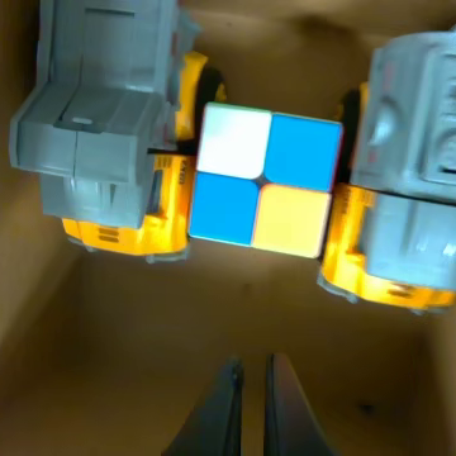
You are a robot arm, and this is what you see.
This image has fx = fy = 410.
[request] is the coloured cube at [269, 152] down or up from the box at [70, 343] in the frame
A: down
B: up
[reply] B
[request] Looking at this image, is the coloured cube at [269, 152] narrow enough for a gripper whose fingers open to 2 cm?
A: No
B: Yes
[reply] A
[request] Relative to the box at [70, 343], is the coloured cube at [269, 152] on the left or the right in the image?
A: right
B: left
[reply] A
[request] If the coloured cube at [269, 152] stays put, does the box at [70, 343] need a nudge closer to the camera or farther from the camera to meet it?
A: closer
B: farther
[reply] A
